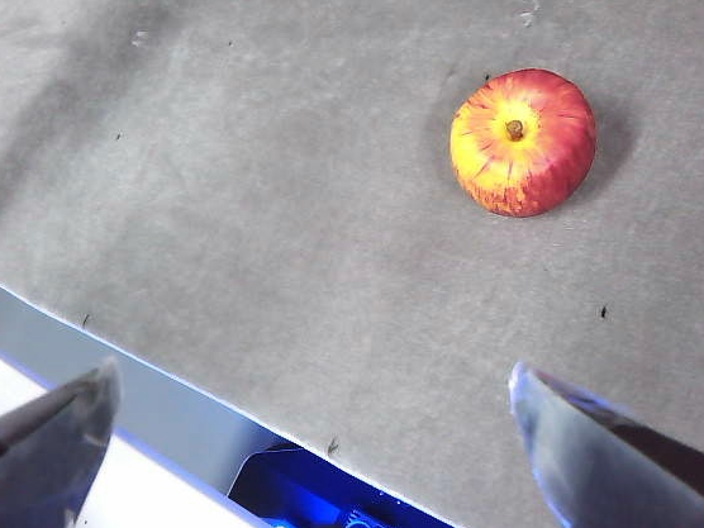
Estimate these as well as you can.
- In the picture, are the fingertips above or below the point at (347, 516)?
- The fingertips appear above the point at (347, 516) in the picture.
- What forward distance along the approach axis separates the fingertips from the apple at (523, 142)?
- Close to 6.6 inches.
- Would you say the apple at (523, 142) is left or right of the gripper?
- The answer is right.
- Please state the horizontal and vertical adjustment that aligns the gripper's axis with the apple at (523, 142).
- Move the gripper 3.9 inches right and 1.1 inches up.
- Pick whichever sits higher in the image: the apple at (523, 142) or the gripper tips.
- The apple at (523, 142) is higher in the image.
